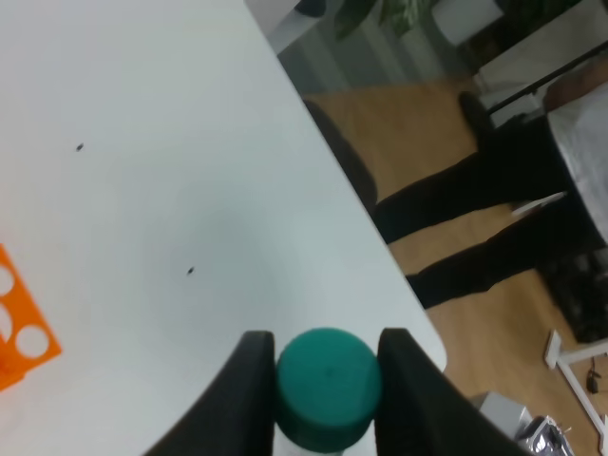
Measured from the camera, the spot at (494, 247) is one hundred fifty-seven centimetres away.
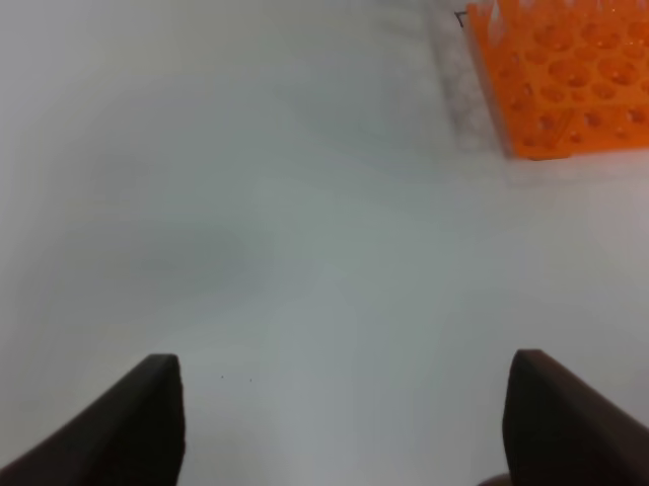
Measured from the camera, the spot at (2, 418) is thirty-three centimetres away.
